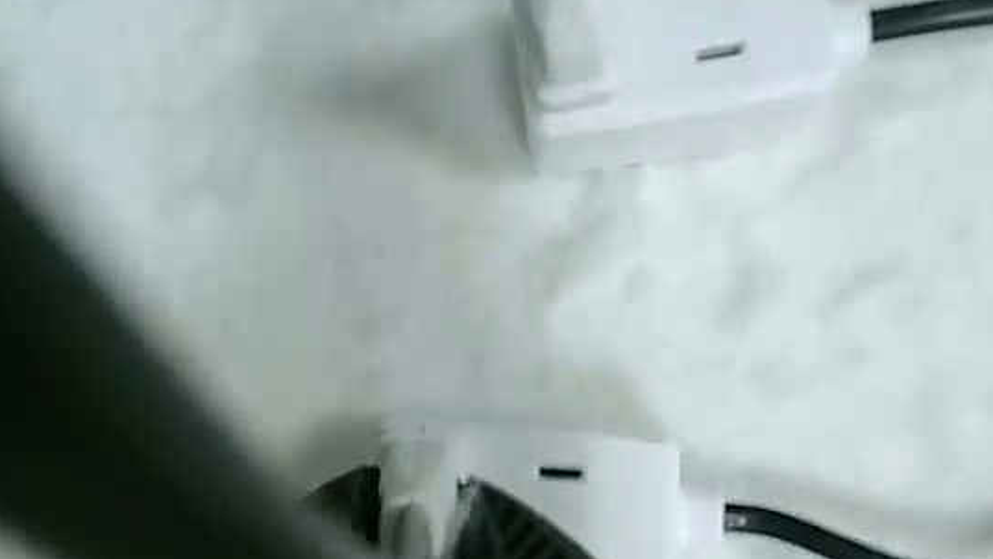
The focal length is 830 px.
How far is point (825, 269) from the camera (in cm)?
13.8
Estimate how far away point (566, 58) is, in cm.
14.3
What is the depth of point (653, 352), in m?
0.141
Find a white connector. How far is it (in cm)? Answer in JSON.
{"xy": [664, 54], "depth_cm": 14.2}
